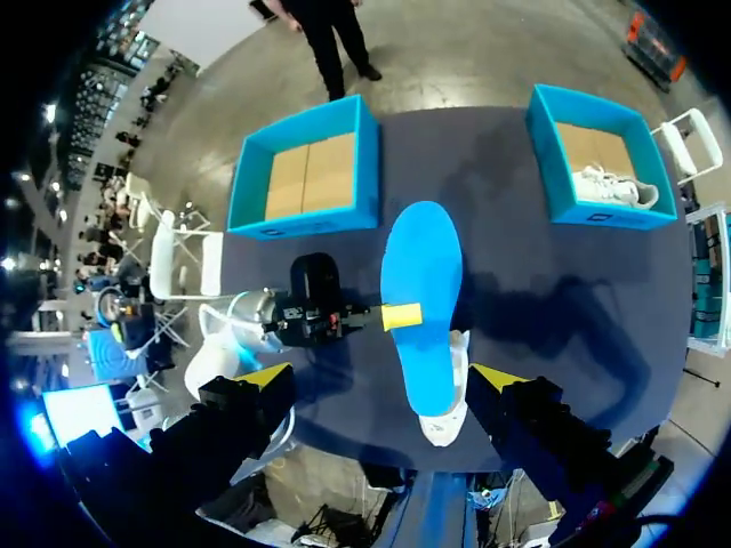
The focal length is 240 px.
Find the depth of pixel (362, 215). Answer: Around 46 centimetres
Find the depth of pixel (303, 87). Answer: Around 161 centimetres
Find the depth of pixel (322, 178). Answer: Around 60 centimetres
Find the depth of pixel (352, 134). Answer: Around 58 centimetres
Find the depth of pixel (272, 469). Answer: Around 160 centimetres
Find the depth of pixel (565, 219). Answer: Around 40 centimetres
